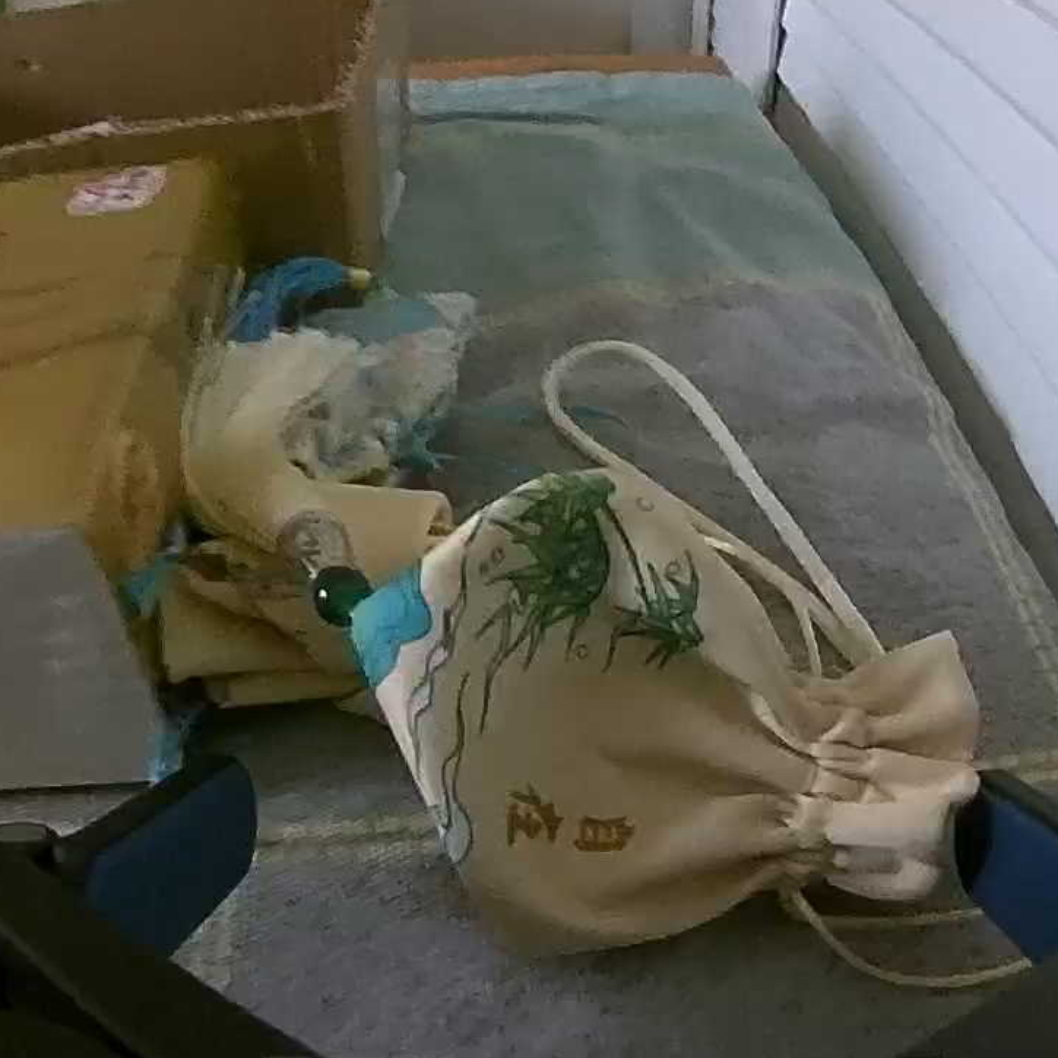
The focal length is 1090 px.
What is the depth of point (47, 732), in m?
0.156
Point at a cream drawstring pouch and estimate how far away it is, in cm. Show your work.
Location: (626, 760)
Edges: (459, 526), (830, 885)
Size in the image = √((830 - 459)² + (885 - 526)²) = 516 px
Physical size ≈ 6.9 cm
Depth = focal length × physical size / size in the image = 1090 × 6.9 / 516 = 14.6 cm
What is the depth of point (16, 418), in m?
0.148
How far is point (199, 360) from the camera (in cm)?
19.8
